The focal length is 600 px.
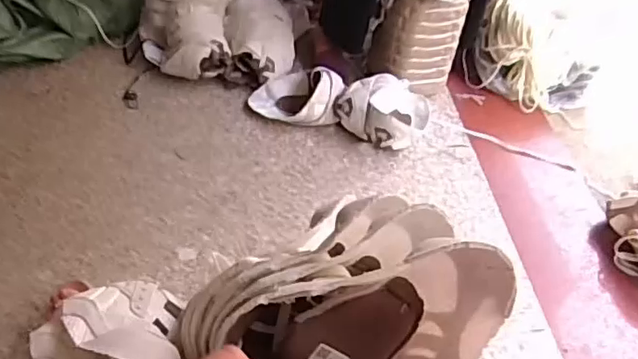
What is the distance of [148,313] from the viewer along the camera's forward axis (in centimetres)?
47.7

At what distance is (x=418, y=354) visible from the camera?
432mm

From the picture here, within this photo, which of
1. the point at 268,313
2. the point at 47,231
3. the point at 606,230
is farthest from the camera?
the point at 606,230

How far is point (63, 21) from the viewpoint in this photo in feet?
4.915

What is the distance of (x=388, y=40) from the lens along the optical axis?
4.816ft

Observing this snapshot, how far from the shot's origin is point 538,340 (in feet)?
3.356

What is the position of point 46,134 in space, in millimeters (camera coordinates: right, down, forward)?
(-617, -102, 1317)

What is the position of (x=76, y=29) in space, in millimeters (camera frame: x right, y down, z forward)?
(-628, -386, 1526)

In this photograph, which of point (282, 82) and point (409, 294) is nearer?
point (409, 294)

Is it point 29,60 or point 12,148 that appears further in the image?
point 29,60

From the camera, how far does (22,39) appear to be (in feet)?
4.799

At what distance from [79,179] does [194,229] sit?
0.927ft

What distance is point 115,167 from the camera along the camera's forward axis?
4.093 feet

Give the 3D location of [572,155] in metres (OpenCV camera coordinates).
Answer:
(0.587, -0.054, 1.441)

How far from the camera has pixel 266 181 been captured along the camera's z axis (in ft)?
4.109

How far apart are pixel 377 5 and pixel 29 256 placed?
3.128 feet

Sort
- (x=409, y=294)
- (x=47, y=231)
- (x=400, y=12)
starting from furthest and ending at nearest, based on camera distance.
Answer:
(x=400, y=12), (x=47, y=231), (x=409, y=294)

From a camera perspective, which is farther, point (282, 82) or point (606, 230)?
point (282, 82)

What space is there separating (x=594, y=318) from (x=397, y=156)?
0.518 metres

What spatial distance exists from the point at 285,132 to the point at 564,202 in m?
0.627

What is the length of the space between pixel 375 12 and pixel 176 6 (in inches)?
19.11

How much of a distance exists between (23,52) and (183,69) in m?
0.409

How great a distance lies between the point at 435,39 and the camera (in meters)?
1.452
